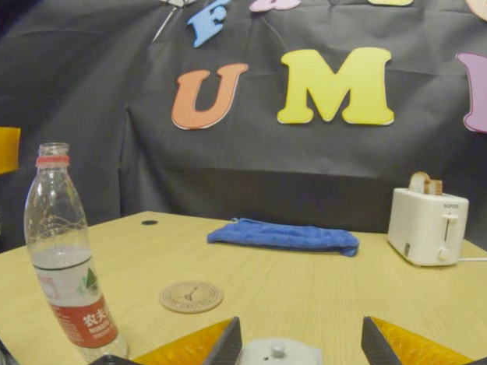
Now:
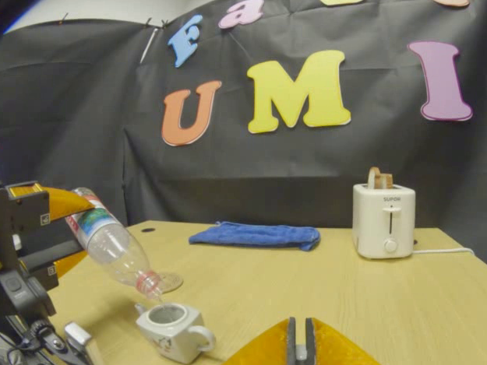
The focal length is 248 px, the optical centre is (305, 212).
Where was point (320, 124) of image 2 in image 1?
[360, 121]
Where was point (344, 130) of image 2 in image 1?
[384, 130]
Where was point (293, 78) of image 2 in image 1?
[334, 70]
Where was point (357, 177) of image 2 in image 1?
[396, 181]
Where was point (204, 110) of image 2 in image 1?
[225, 93]
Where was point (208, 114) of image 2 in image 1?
[230, 98]
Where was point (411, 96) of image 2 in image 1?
[455, 104]
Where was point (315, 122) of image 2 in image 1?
[355, 119]
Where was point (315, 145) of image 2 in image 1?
[353, 142]
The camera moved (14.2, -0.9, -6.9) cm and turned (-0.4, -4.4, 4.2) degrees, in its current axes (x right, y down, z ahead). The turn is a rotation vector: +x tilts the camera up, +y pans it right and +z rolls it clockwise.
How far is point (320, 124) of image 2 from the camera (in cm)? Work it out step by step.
Match in image 1: (360, 121)
Lens distortion: too large to triangulate
Depth by eye ≈ 72.0 cm
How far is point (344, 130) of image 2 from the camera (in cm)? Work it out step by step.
Match in image 1: (384, 130)
Lens distortion: too large to triangulate
Depth by eye ≈ 69.7 cm
